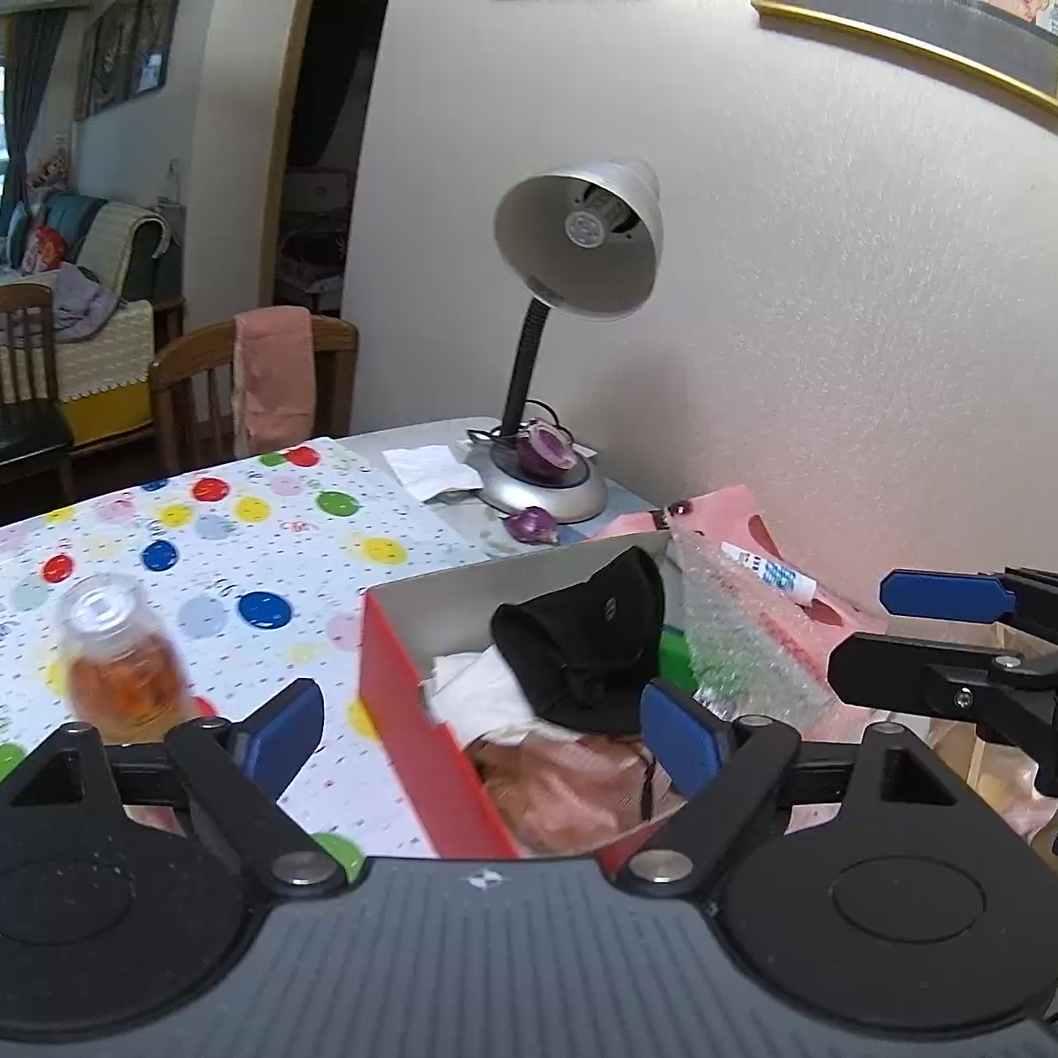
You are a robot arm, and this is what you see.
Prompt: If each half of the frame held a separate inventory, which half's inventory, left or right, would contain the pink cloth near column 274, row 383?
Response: Left

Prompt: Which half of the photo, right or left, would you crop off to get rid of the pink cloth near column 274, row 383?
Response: Left

